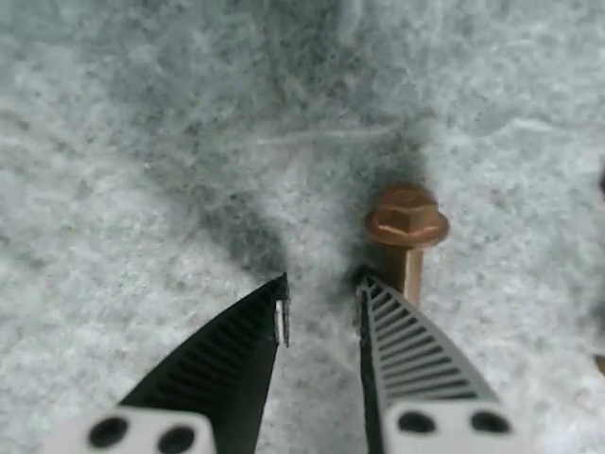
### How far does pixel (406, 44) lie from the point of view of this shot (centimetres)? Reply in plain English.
From where the picture was taken, pixel (406, 44) is about 9.9 centimetres away.

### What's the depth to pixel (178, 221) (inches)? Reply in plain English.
The distance from the camera to pixel (178, 221) is 4.6 inches.

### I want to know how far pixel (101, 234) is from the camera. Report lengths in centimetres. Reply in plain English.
Seen from the camera, pixel (101, 234) lies at a depth of 11.8 centimetres.

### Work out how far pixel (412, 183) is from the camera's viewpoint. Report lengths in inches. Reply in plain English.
Along the camera's viewing axis, pixel (412, 183) is 4.4 inches out.

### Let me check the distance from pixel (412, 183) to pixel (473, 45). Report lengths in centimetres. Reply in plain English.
As the crow flies, pixel (412, 183) to pixel (473, 45) is 3.5 centimetres.

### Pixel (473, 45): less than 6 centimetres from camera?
No.

